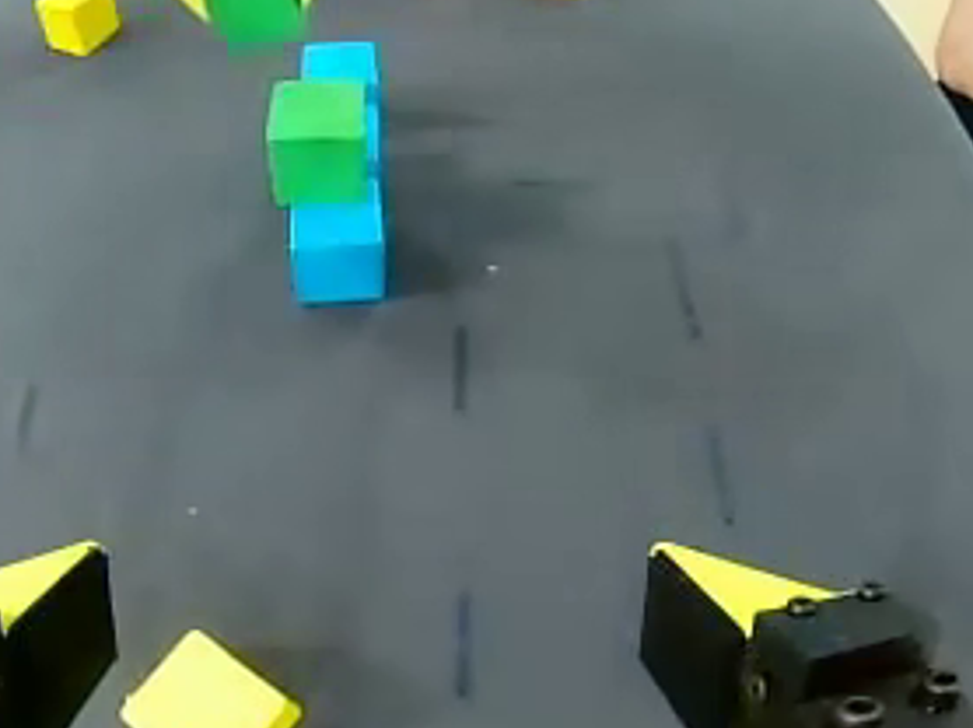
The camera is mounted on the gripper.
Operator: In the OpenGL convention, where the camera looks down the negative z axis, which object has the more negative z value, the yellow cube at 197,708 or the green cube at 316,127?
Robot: The green cube.
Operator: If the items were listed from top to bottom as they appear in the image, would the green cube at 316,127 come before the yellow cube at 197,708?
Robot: Yes.
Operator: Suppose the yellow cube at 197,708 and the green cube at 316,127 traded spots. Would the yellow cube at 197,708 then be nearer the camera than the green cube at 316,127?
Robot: No.
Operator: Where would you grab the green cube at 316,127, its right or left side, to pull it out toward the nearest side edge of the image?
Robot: Left.
